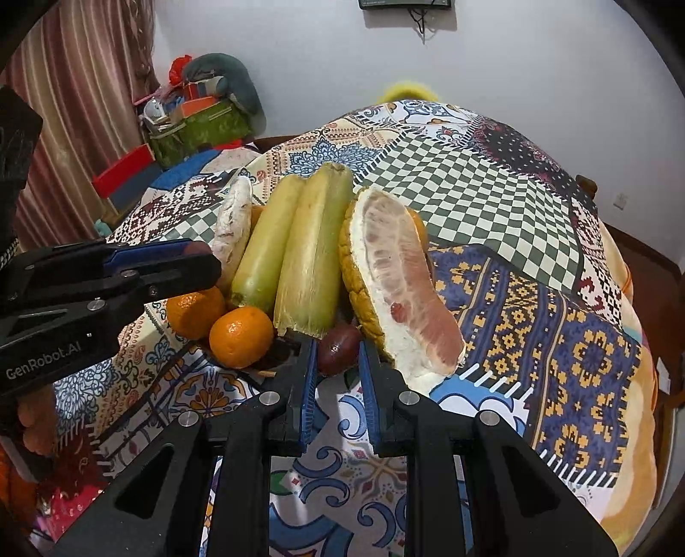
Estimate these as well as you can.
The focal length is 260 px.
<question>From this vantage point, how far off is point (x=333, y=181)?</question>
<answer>Roughly 15.3 centimeters</answer>
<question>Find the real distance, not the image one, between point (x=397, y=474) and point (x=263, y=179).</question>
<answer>Roughly 36.2 centimeters</answer>
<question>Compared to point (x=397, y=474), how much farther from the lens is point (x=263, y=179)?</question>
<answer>Roughly 24.2 centimeters</answer>
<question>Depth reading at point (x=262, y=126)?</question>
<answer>Roughly 141.4 centimeters</answer>
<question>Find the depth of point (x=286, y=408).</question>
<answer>Roughly 7.4 centimeters</answer>
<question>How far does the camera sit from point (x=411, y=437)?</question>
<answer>Roughly 6.5 centimeters</answer>
